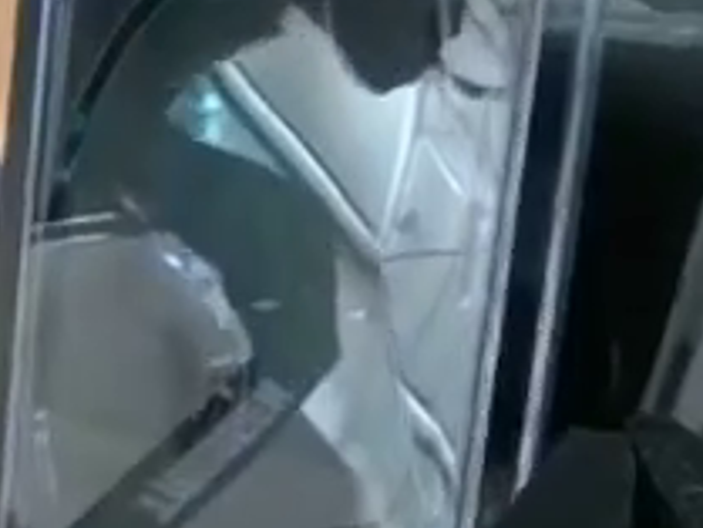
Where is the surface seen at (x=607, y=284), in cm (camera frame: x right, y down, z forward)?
(3.0, 0.2, 12.4)

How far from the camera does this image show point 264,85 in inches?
5.76

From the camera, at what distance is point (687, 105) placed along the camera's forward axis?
0.399ft

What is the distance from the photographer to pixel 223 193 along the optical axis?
153 mm

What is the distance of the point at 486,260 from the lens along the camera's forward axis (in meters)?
0.118

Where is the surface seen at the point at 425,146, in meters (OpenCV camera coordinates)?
(0.009, -0.013, 0.125)

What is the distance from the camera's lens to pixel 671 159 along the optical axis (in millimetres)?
122

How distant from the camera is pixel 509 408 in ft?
0.382

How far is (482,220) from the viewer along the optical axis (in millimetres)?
119

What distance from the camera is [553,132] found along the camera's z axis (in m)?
0.114

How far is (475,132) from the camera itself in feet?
0.390
